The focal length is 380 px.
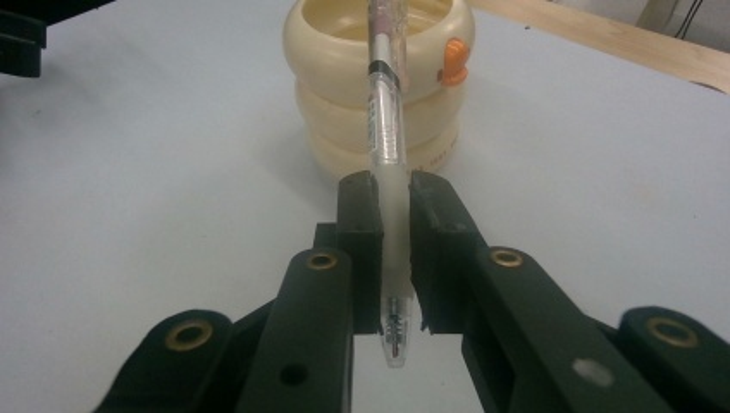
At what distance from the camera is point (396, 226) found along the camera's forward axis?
9.5 cm

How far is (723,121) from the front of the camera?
0.267m

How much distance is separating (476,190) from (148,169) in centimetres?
23.0

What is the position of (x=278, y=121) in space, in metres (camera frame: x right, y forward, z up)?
(-0.068, 0.293, 0.066)

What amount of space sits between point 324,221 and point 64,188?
190 mm

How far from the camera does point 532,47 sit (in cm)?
33.6

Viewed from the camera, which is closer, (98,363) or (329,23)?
(98,363)

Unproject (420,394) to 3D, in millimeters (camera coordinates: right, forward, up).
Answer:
(26, 173, -88)

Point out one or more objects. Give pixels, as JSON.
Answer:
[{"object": "clear plastic pen", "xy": [386, 129]}]

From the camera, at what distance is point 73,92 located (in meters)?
0.333

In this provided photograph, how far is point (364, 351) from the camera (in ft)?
0.609

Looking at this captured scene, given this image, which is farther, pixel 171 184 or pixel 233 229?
pixel 171 184

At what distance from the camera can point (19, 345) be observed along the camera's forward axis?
0.196 metres

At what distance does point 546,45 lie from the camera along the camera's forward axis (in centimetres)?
33.6

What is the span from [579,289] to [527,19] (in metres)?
0.326

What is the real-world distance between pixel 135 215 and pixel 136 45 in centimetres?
22.9

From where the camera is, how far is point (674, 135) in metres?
0.261

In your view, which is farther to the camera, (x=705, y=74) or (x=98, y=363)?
(x=705, y=74)
